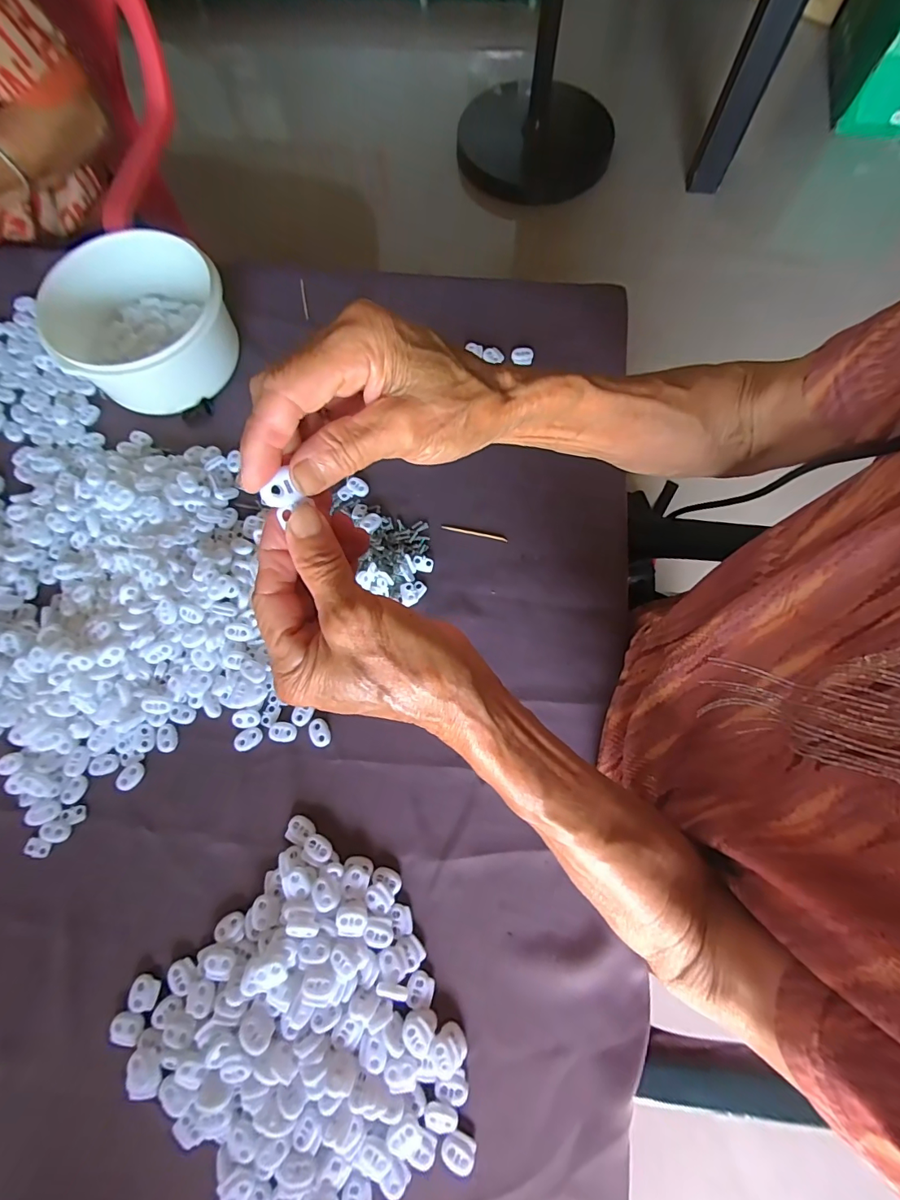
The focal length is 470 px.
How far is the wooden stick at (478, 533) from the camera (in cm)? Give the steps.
Endpoints: (440, 527), (507, 539)
True size ~ 6.4 cm
Size in the image = sqrt((507 - 440)**2 + (539 - 527)**2) = 68 px
Depth = focal length * true size / size in the image = 470 * 6.4 / 68 = 44.2 cm
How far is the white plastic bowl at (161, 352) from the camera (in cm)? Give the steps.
Endpoints: (37, 329), (236, 329)
True size ~ 19.4 cm
Size in the image = 236 - 37 = 199 px
Depth = focal length * true size / size in the image = 470 * 19.4 / 199 = 45.8 cm
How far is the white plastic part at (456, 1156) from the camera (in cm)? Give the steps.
Endpoints: (458, 1129), (458, 1177)
True size ~ 3.1 cm
Size in the image = 1177 - 1129 = 48 px
Depth = focal length * true size / size in the image = 470 * 3.1 / 48 = 30.4 cm
